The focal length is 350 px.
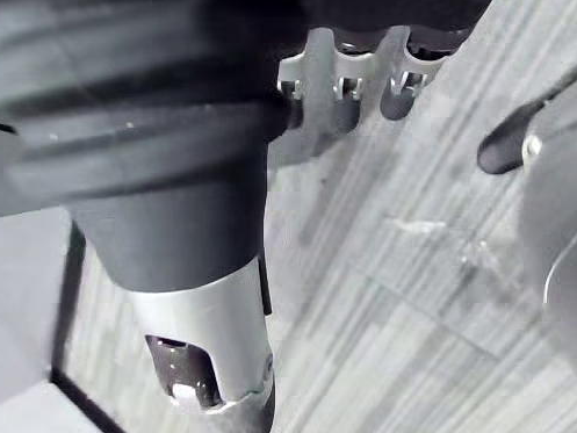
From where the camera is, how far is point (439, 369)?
637 millimetres

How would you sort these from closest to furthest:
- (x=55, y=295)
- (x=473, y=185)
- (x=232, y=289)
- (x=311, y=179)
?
(x=232, y=289) → (x=473, y=185) → (x=311, y=179) → (x=55, y=295)

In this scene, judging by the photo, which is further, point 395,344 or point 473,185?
point 395,344

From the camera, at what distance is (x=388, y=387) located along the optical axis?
0.690 metres

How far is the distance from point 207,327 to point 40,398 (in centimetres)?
147.2

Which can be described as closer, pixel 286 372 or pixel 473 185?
pixel 473 185

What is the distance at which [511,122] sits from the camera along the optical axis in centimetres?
47.2

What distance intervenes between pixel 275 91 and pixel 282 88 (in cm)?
12.0

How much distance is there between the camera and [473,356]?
0.605 metres

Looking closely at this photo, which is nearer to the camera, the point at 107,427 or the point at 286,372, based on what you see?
the point at 286,372

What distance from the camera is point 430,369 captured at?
0.644m

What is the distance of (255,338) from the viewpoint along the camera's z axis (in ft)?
0.238

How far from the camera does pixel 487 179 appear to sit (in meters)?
0.527

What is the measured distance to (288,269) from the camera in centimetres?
72.4

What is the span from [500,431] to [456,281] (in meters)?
0.280

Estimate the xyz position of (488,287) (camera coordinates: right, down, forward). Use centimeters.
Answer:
(32.0, 11.3, 56.6)

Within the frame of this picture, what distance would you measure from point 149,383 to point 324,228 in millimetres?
738

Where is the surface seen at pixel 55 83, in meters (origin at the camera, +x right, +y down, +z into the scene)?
(-0.031, -0.018, 0.046)

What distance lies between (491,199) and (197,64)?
58.0 cm

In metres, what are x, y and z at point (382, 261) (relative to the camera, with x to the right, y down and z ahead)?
(0.169, 0.080, 0.632)

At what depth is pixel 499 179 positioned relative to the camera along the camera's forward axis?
1.704ft

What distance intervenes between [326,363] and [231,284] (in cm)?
74.1

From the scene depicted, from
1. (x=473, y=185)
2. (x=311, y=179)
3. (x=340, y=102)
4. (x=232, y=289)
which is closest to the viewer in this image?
(x=232, y=289)
